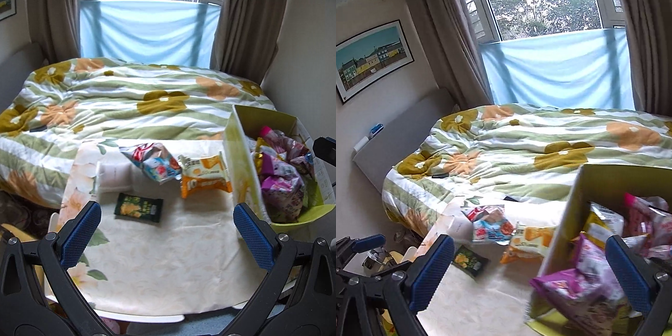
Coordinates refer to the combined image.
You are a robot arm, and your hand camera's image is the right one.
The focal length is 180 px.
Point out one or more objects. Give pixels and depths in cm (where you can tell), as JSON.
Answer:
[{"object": "green packet", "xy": [470, 260], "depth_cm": 38.7}, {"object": "purple bag", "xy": [584, 291], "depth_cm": 15.2}, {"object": "curtained window", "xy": [557, 69]}]

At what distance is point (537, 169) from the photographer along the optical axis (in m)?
0.850

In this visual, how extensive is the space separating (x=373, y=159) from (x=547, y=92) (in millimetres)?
1510

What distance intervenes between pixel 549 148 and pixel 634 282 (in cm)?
89.8

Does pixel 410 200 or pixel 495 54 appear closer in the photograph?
pixel 410 200

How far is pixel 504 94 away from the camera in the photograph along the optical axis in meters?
1.679

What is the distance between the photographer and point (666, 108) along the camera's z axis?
0.887 m

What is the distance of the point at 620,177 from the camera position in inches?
11.94

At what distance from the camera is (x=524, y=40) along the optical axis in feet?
4.111

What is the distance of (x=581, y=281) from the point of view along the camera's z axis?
0.171 metres

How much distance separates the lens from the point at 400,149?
1256 mm

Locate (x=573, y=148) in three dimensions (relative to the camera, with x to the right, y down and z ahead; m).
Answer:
(0.350, -0.103, 0.872)

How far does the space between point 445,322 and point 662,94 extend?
1.633 metres

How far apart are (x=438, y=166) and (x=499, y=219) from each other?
2.788 ft

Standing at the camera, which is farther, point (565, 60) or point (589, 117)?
point (565, 60)

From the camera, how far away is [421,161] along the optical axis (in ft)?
3.916

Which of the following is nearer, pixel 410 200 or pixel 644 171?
pixel 644 171

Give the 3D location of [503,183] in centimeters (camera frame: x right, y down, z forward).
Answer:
(-0.1, 7.2, 87.3)
